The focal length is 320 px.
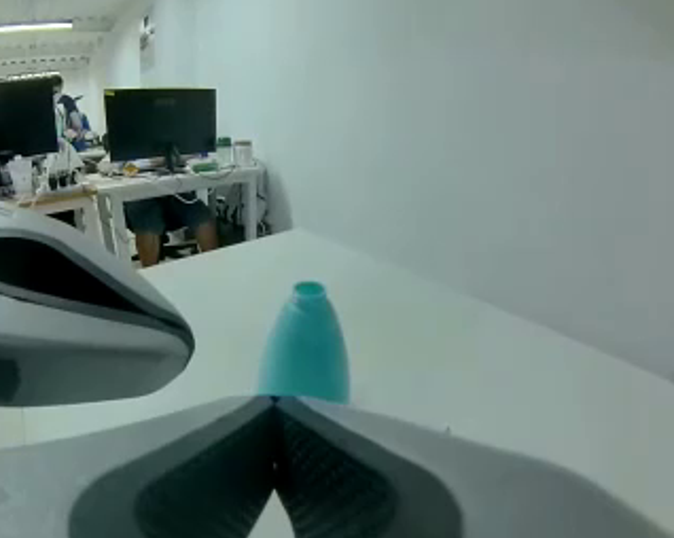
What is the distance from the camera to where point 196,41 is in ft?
6.040

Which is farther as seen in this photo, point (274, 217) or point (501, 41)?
point (274, 217)

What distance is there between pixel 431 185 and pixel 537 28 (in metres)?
0.630

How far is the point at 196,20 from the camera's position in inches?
69.30

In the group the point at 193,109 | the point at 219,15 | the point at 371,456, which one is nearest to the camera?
the point at 371,456

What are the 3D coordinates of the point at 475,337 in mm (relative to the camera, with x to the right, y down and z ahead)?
(188, 94, 429)

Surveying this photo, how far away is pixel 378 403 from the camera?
323 mm

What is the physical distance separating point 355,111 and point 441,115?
0.387m

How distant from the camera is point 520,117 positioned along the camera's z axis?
34.83 inches

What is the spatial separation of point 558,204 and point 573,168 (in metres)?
0.115

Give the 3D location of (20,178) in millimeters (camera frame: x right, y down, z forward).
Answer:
(-1253, -337, 868)

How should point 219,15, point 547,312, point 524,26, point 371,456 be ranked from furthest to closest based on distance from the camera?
point 219,15
point 547,312
point 524,26
point 371,456

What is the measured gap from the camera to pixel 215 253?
0.576m

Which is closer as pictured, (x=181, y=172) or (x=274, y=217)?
(x=181, y=172)

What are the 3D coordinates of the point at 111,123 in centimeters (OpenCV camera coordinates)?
(-98.6, -63.7, 110.5)

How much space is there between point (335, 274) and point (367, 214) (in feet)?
2.912

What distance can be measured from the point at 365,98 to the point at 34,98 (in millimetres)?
1421

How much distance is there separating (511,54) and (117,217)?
156.9 cm

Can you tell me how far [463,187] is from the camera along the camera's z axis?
3.580ft

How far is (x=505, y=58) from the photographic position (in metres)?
0.842

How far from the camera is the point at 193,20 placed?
5.844 ft

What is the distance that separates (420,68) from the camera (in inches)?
40.59
